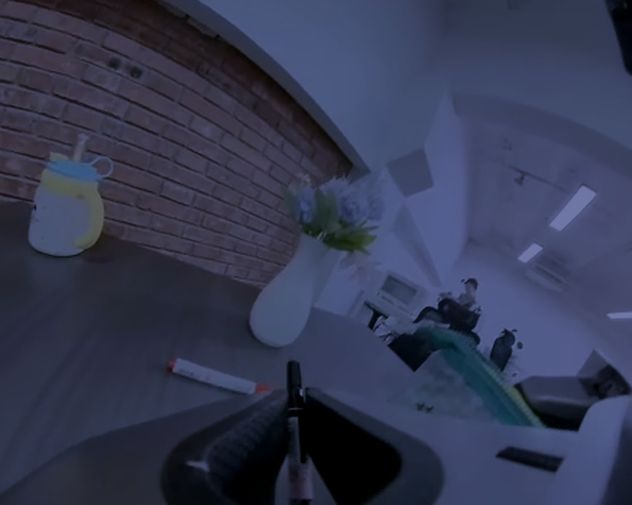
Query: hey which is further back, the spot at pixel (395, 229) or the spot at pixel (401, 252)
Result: The spot at pixel (401, 252).
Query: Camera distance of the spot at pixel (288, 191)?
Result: Approx. 0.36 m.
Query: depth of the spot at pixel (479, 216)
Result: Approx. 4.07 m.
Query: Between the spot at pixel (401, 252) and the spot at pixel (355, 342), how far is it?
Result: Approx. 2.02 m.
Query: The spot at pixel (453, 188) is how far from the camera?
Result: Approx. 2.49 m.
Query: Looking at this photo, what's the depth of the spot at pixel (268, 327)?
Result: Approx. 0.35 m.
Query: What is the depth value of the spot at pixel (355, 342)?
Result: Approx. 0.58 m.
